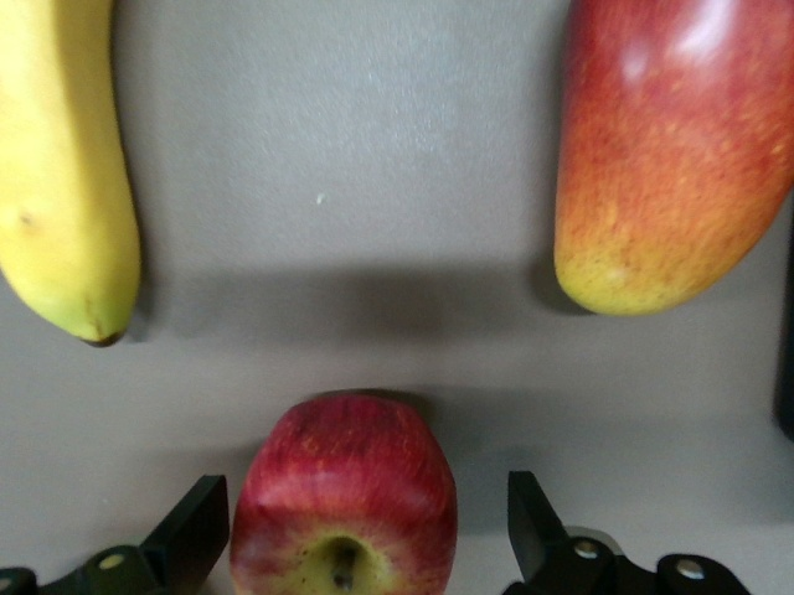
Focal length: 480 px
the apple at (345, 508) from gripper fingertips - 4.1 centimeters
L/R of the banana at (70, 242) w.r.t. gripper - left
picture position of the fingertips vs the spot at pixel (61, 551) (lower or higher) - higher
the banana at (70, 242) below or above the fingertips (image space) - above
